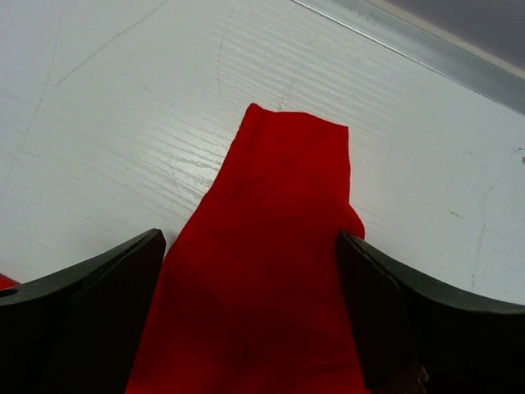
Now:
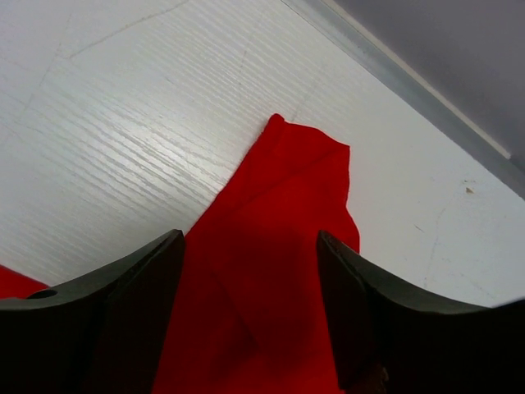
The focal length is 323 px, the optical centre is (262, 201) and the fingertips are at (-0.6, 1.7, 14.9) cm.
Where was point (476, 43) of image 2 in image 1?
out of view
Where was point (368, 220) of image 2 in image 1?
[387, 209]
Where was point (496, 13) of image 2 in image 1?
out of view
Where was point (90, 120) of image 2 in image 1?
[79, 139]
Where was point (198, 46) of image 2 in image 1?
[173, 50]
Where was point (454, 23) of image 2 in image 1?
out of view
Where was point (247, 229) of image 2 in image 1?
[237, 230]
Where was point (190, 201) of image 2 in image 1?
[177, 207]
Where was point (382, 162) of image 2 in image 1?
[395, 140]
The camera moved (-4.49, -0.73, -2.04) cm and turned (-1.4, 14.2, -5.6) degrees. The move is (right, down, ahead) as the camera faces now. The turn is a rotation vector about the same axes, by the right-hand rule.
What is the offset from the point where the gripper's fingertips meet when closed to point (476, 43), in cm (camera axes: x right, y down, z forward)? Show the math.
In image 1: out of view, so can't triangulate
Depth by eye: about 18.6 cm
Right of the camera: about 12.5 cm
Down from the camera: about -9.3 cm
From the fingertips = (right, down, depth) - fingertips = (12.5, -9.3, 18.6) - (-0.6, 1.7, 14.9) = (13.1, -11.0, 3.7) cm
Is that point where the fingertips would close? no
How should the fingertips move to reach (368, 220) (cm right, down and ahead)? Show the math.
In image 1: (387, 209)
Lens distortion: small
Corrected for the turn = (387, 209) rotated by (1.4, -14.2, 5.6) degrees = (301, 208)
Disparity in x = 301 - 368 = -67 px
Pixels from centre = 301 - 262 = 39 px
Depth = (focal length * move right - pixels from centre * move ahead) / disparity = (323 * (-4.49) - 39 * (-2.04)) / (-67) = (-1450.27 - (-79.56)) / (-67) = -1370.71 / (-67) = 20.5 cm
Right of the camera = (x - centre x) * depth / focal length = (368 - 262) * 20.5 / 323 = 6.7 cm
Down from the camera = (y - centre y) * depth / focal length = (220 - 201) * 20.5 / 323 = 1.2 cm
From the fingertips = (right, down, depth) - fingertips = (6.7, 1.2, 20.5) - (-0.6, 1.7, 14.9) = (7.3, -0.5, 5.6) cm
Is that point where the fingertips would close? no
